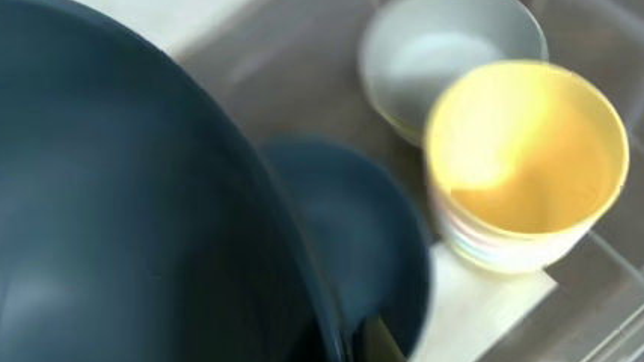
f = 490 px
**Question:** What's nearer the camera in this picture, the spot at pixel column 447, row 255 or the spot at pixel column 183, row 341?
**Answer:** spot at pixel column 183, row 341

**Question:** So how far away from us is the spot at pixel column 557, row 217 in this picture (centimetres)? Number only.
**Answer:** 24.1

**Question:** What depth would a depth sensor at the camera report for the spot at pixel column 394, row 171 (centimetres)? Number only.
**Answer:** 36.5

